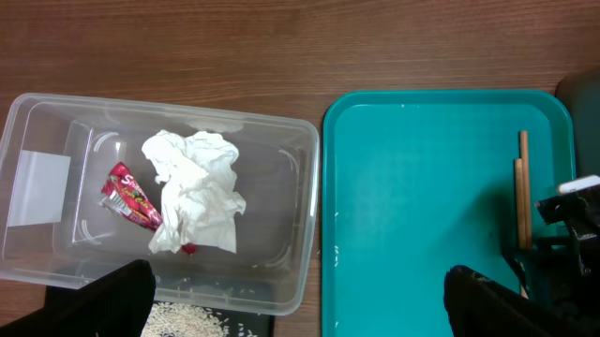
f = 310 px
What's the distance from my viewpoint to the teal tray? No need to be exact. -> Estimated at 39cm.
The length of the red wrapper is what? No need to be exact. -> It's about 7cm long.
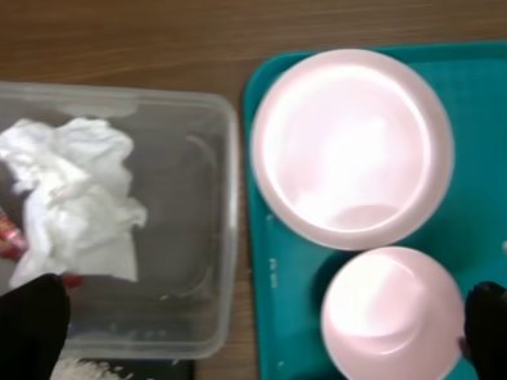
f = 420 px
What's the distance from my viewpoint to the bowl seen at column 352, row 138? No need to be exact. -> Estimated at 40cm.
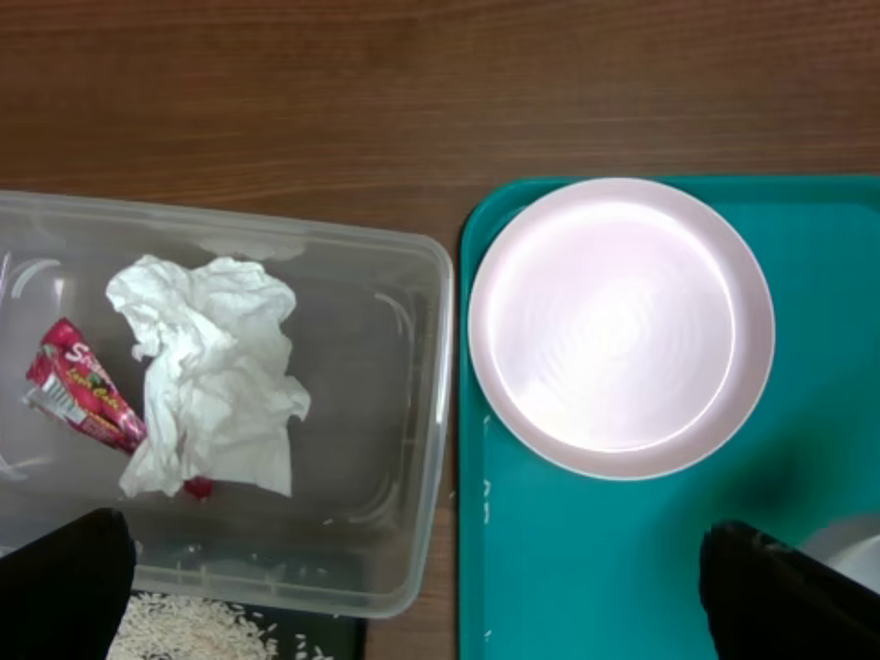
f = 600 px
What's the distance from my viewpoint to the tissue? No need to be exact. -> Estimated at 35cm.
